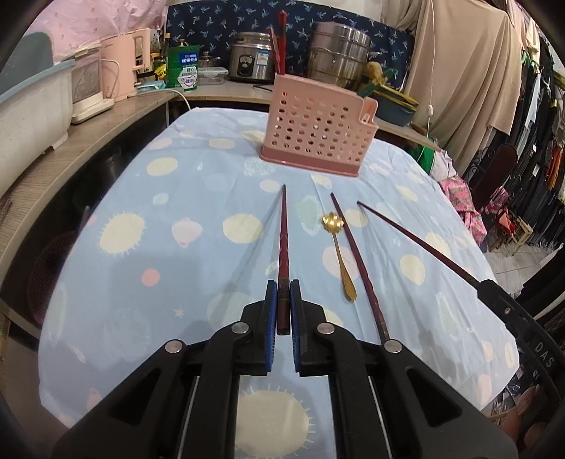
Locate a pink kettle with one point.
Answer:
(122,66)

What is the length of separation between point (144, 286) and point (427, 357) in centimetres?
29.4

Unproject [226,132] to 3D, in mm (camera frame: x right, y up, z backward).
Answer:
(-116, 196, -401)

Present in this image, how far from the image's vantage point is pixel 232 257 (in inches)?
8.30

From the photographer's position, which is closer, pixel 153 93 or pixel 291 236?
pixel 291 236

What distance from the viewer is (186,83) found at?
58.9 centimetres

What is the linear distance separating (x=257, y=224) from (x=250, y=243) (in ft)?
0.098

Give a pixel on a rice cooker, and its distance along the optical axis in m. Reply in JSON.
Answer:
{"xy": [253, 61], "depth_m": 0.725}

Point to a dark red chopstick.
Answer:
[283, 239]

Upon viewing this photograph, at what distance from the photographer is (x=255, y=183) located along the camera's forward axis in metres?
0.300

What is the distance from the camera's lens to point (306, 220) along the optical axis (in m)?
0.269

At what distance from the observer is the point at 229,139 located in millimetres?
378

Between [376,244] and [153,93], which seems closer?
[376,244]

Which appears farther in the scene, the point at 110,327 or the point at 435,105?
the point at 435,105

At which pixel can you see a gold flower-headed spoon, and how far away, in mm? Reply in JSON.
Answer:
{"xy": [341, 258], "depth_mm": 237}

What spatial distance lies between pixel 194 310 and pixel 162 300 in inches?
1.24

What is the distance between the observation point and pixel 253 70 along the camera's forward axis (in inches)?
29.84

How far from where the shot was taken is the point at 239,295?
18.5 cm

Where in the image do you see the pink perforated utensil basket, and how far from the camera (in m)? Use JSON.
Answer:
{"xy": [316, 132], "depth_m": 0.315}

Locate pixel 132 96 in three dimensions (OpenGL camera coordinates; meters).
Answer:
(-0.491, 0.431, -0.479)

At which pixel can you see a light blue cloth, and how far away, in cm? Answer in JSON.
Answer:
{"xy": [184, 218], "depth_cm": 23.2}

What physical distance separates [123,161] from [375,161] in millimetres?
698

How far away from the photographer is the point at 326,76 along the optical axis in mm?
733
